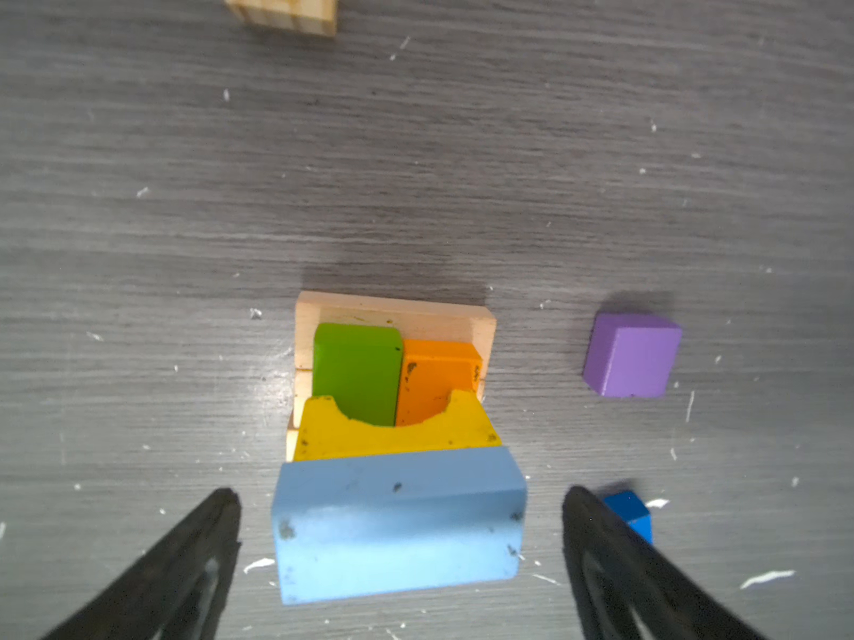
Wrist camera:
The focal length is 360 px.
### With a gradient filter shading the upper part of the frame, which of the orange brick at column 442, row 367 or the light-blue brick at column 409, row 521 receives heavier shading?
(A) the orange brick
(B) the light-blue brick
A

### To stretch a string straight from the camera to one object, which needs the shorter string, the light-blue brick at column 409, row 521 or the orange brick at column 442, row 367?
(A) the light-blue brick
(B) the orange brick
A

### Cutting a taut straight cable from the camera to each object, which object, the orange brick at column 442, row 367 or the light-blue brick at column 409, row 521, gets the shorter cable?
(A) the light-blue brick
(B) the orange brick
A

